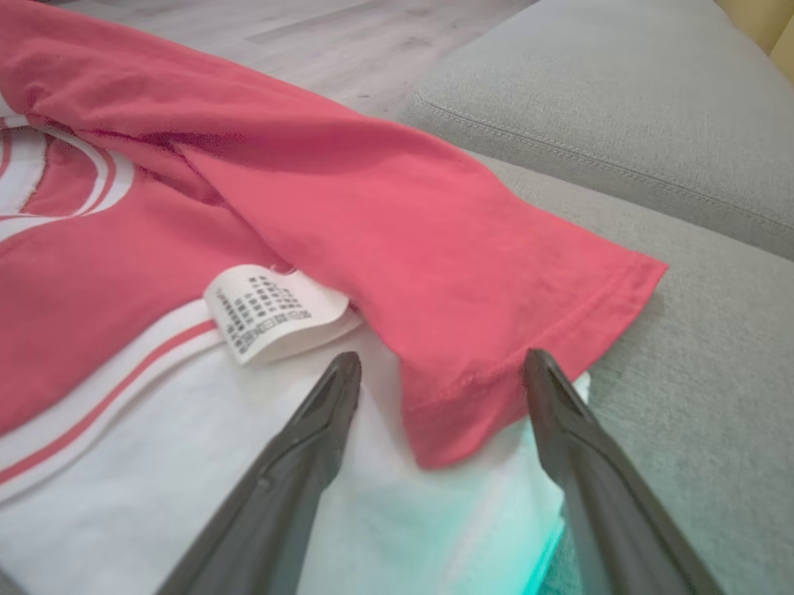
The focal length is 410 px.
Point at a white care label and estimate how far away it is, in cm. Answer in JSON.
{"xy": [269, 317], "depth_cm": 9.9}
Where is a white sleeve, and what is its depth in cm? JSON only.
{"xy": [154, 497], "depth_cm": 9.2}
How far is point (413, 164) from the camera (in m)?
0.157
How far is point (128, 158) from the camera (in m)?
0.174
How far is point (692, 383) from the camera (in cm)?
14.7
